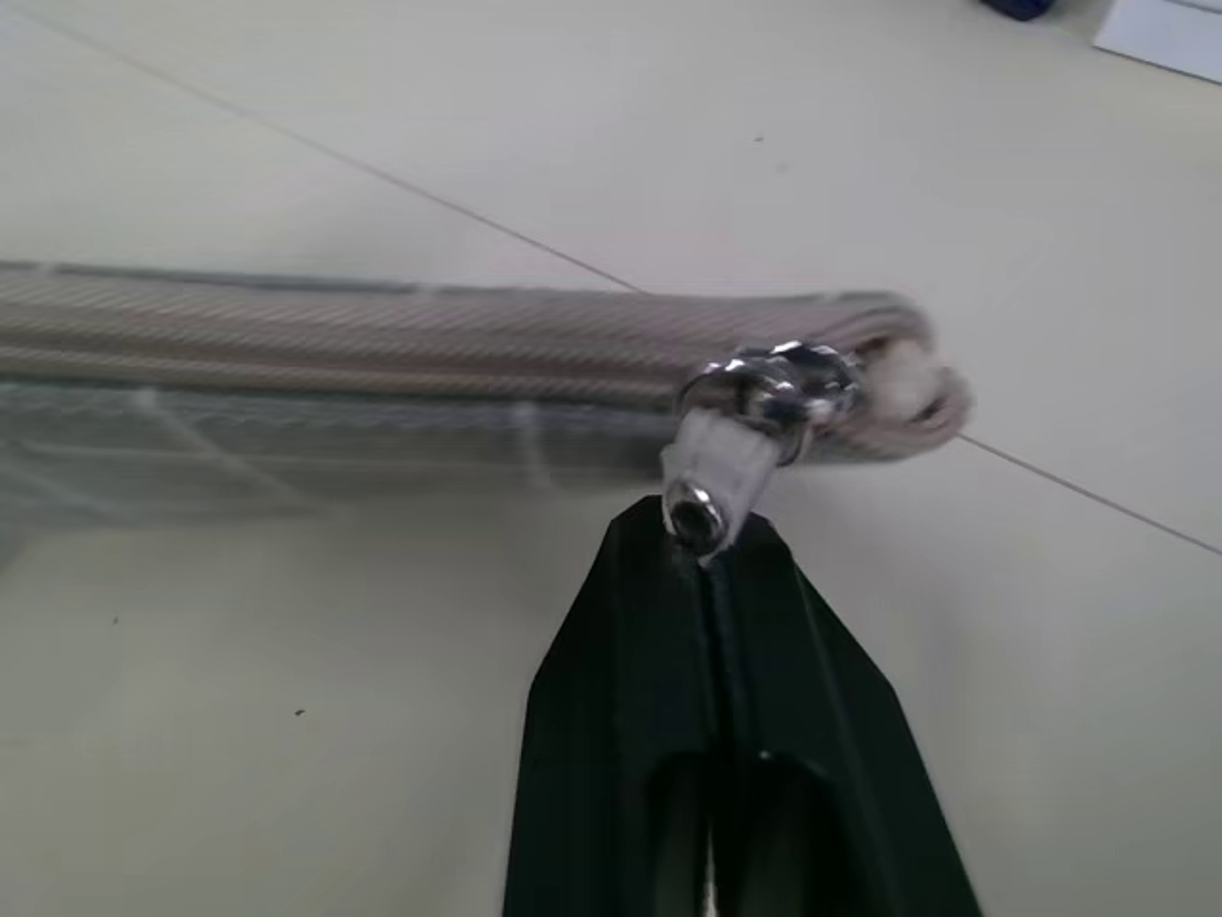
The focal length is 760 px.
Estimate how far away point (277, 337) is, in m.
0.08
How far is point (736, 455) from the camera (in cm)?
7.3
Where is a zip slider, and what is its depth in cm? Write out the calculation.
Pixel: (753, 409)
Edge pixels: (663, 512), (817, 347)
Size in pixels = √((817 − 663)² + (512 − 347)²) = 226 px
Physical size ≈ 2.4 cm
Distance = focal length × physical size ÷ size in pixels = 760 × 2.4 ÷ 226 = 8.1 cm
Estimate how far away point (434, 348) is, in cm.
8.2
